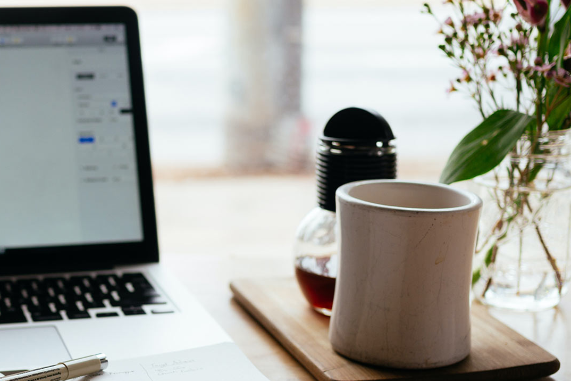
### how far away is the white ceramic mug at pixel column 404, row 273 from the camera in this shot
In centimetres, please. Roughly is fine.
73 centimetres

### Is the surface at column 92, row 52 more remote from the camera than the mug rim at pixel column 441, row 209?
Yes

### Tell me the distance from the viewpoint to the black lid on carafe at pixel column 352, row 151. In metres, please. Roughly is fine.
0.83 metres

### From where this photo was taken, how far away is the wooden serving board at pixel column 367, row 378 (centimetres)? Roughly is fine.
74 centimetres

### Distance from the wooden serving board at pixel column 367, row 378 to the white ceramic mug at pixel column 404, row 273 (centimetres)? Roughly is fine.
7 centimetres

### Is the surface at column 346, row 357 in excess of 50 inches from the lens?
No

